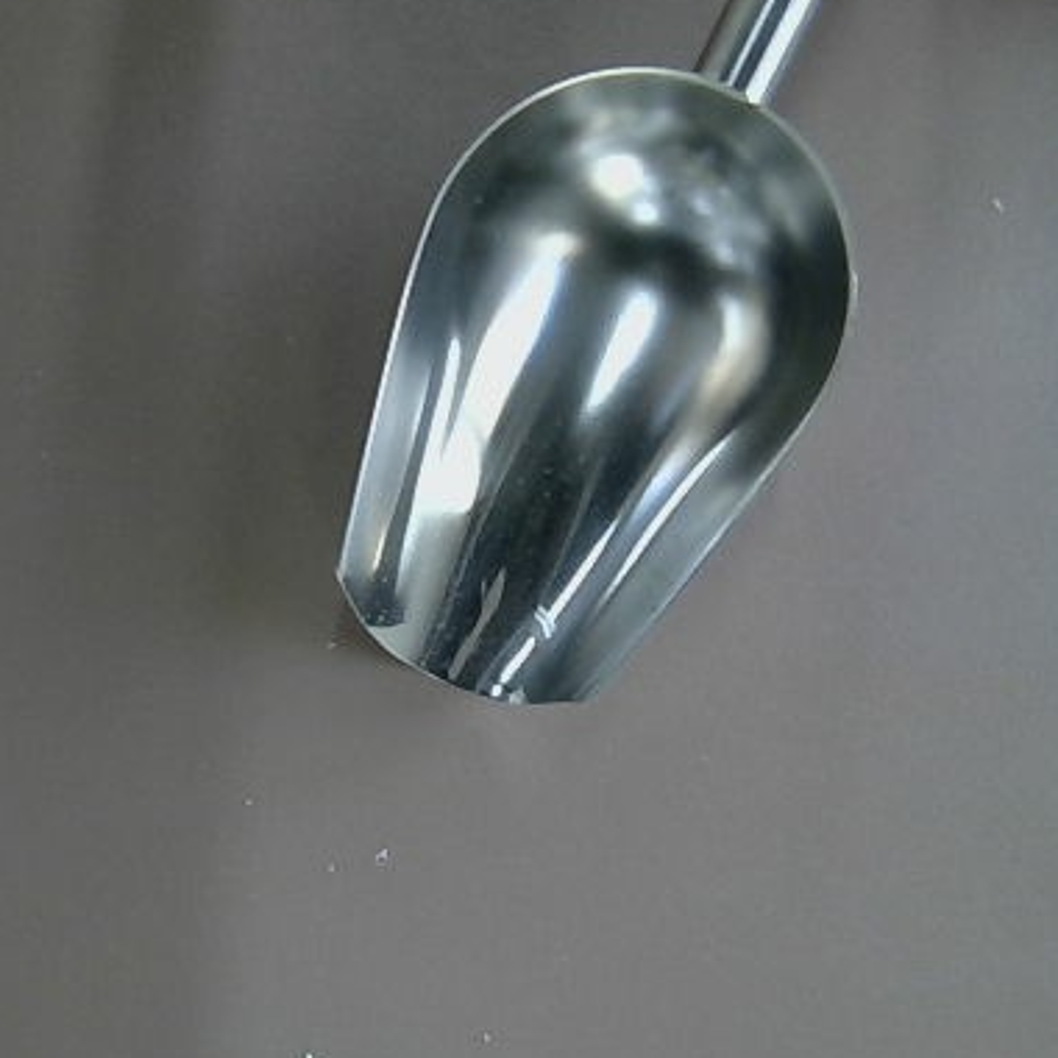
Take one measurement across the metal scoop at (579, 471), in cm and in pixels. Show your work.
Physical size: about 14.6 cm
Opposite edges: (516, 703), (688, 74)
Size in pixels = sqrt((688 - 516)^2 + (703 - 74)^2) = 652 px
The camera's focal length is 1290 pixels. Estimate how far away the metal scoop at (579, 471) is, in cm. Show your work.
Depth = focal length * physical size / size in pixels = 1290 * 14.6 / 652 = 28.9 cm
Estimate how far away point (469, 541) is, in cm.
30.7
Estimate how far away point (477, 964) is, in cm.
32.8
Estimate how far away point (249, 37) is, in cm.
32.2
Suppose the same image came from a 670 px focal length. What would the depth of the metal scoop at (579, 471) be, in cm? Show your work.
Depth = focal length * physical size / size in pixels = 670 * 14.6 / 652 = 15.0 cm
